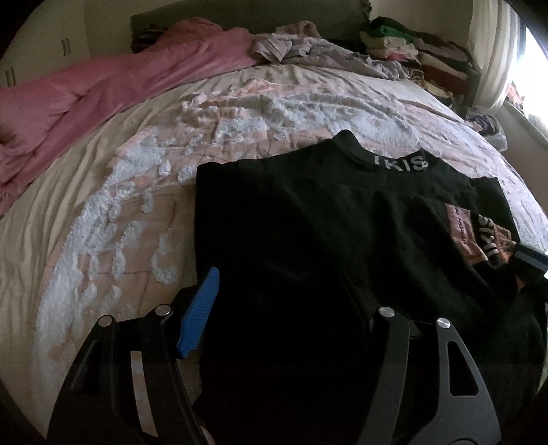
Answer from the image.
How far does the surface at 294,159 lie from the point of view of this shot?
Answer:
Depth: 193 mm.
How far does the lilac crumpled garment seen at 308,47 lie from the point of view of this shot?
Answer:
Depth: 678 mm.
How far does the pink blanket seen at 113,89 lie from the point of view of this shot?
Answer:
Depth: 404 mm.
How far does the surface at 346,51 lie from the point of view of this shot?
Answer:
Depth: 699 mm.
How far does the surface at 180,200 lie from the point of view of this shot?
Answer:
Depth: 174 mm.
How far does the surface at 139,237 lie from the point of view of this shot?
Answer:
Depth: 153 mm.
